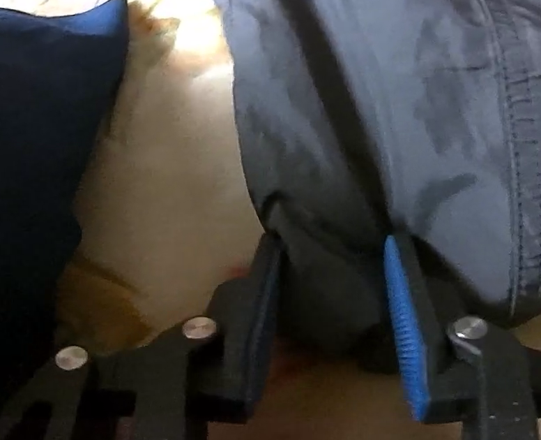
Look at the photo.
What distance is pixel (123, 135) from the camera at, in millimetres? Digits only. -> 174
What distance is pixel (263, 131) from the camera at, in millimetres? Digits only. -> 114
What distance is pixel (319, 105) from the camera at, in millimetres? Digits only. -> 108
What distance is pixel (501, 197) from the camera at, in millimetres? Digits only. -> 88
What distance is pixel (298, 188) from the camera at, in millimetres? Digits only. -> 112
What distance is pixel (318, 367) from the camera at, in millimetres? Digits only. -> 115
